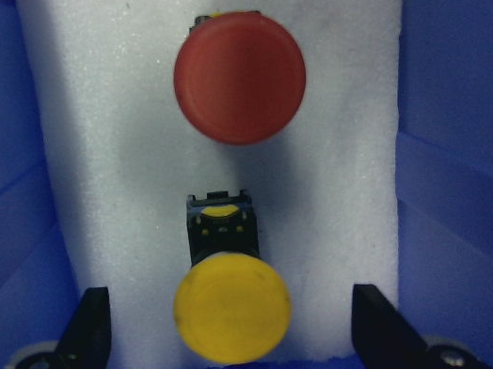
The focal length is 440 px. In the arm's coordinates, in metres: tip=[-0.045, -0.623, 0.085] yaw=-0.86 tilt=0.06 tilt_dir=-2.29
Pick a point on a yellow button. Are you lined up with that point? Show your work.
Yellow button: pixel (230, 308)
Going straight down, the gripper lands at: (228, 301)
Offset right in the image ≈ -0.001 m
Offset up in the image ≈ 0.009 m
Image right, in the arm's axes = (cos(yaw), sin(yaw)) = (cos(-0.86), sin(-0.86)) = (0.652, -0.758)
Image up, in the arm's axes = (-sin(yaw), cos(yaw)) = (0.758, 0.652)
Move = offset right × image right + offset up × image up = -0.001 × (0.652, -0.758) + 0.009 × (0.758, 0.652) = (0.006, 0.007) m
Goal = tip + move = (-0.045, -0.623) + (0.006, 0.007) = (-0.039, -0.616) m
Length of the move = √(0.006² + 0.007²) = 0.009 m
Lined up (within 0.02 m)? 0.009 < 0.02, so yes
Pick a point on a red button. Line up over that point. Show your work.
Red button: pixel (238, 89)
Going straight down, the gripper lands at: (228, 301)
Offset right in the image ≈ 0.001 m
Offset up in the image ≈ 0.078 m
Image right, in the arm's axes = (cos(yaw), sin(yaw)) = (cos(-0.86), sin(-0.86)) = (0.652, -0.758)
Image up, in the arm's axes = (-sin(yaw), cos(yaw)) = (0.758, 0.652)
Move = offset right × image right + offset up × image up = 0.001 × (0.652, -0.758) + 0.078 × (0.758, 0.652) = (0.060, 0.050) m
Goal = tip + move = (-0.045, -0.623) + (0.060, 0.050) = (0.015, -0.573) m
Length of the move = √(0.060² + 0.050²) = 0.078 m
Lined up before the move (within 0.02 m)? 0.078 ≥ 0.02, so no
